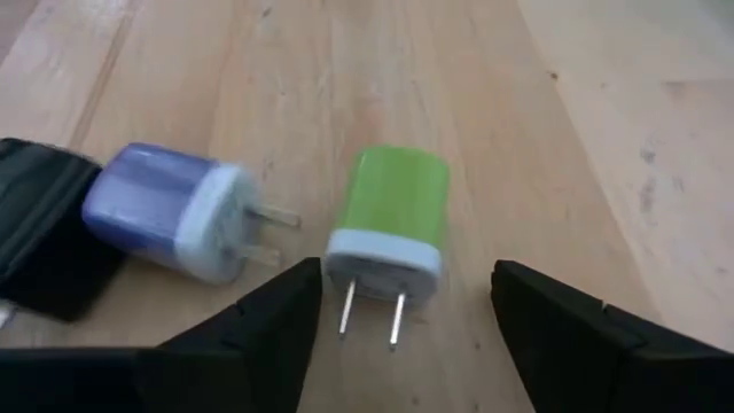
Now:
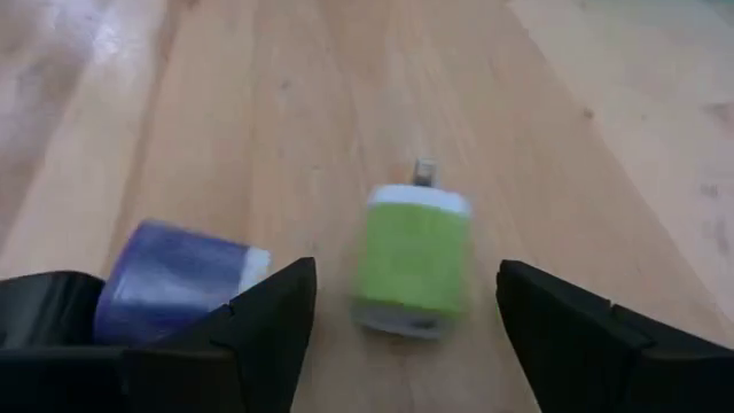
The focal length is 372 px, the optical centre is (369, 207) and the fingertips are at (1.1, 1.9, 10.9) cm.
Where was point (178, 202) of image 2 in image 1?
[143, 109]
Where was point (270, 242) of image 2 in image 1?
[229, 154]
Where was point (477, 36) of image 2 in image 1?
out of view
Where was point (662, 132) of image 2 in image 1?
[618, 100]
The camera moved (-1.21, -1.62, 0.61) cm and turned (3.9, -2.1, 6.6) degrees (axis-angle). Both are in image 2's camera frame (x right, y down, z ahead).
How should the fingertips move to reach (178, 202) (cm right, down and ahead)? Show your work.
Match in image 1: (143, 109)
Lens distortion: small
Corrected for the turn = (143, 109) rotated by (-3.9, 2.1, -6.6) degrees = (156, 162)
Parallax in y = 162 - 202 = -40 px
Pixels from centre = 162 - 207 = -45 px
Depth = (focal length * move down - pixels from centre * move ahead) / parallax = (372 * (-1.62) - (-45) * 0.61) / (-40) = (-602.64 - (-27.45)) / (-40) = -575.19 / (-40) = 14.4 cm
Right of the camera = (x - centre x) * depth / focal length = (178 - 369) * 14.4 / 372 = -7.4 cm
Down from the camera = (y - centre y) * depth / focal length = (202 - 207) * 14.4 / 372 = -0.2 cm
From the fingertips = (right, down, depth) - fingertips = (-7.4, -0.2, 14.4) - (1.1, 1.9, 10.9) = (-8.5, -2.1, 3.5) cm
Between the fingers? no
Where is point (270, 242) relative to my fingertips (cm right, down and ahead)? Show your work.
Match in image 1: (229, 154)
Lens distortion: small
Corrected for the turn = (229, 154) rotated by (-3.9, 2.1, -6.6) degrees = (242, 195)
Parallax in y = 195 - 242 = -47 px
Pixels from centre = 195 - 207 = -12 px
Depth = (focal length * move down - pixels from centre * move ahead) / parallax = (372 * (-1.62) - (-12) * 0.61) / (-47) = (-602.64 - (-7.32)) / (-47) = -595.32 / (-47) = 12.7 cm
Right of the camera = (x - centre x) * depth / focal length = (270 - 369) * 12.7 / 372 = -3.4 cm
Down from the camera = (y - centre y) * depth / focal length = (242 - 207) * 12.7 / 372 = 1.2 cm
From the fingertips = (right, down, depth) - fingertips = (-3.4, 1.2, 12.7) - (1.1, 1.9, 10.9) = (-4.5, -0.7, 1.8) cm
Between the fingers? no
